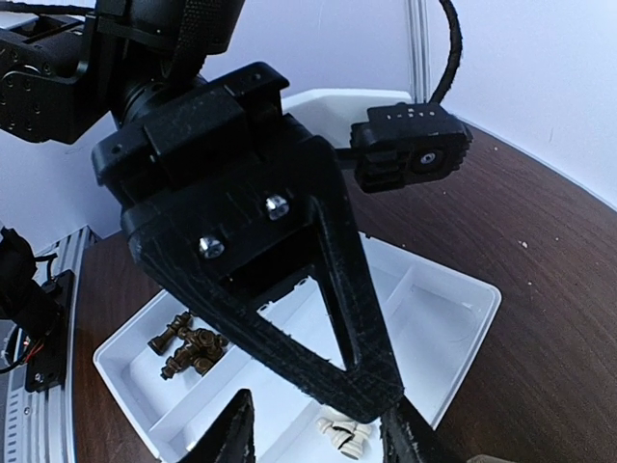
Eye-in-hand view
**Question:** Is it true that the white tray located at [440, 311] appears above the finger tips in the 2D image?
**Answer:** Yes.

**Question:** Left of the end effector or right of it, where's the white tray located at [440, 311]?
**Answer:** Right.

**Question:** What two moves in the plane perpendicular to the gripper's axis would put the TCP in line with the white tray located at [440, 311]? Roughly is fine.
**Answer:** 113 mm right / 93 mm down.

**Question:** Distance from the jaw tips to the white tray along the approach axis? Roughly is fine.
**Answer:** Roughly 162 mm.

